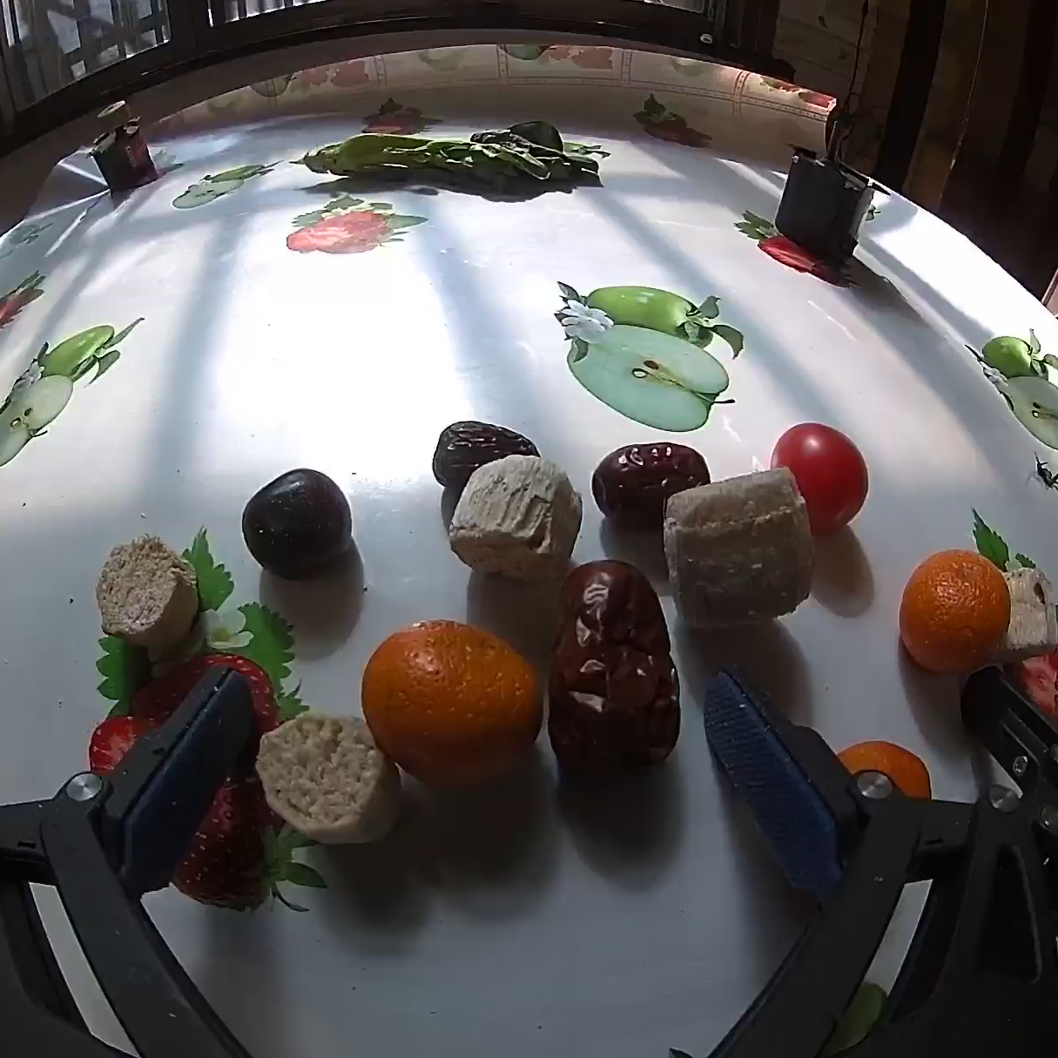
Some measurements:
**If the image were rotated 180 degrees, which side of the orange @ <450, 702> would the tan chunk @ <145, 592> be on, left or right?
Options: right | left**
right

**Which side of the tan chunk is the inner side, facing the orange @ <450, 702>, in the image, right or left?
Options: left | right**
right

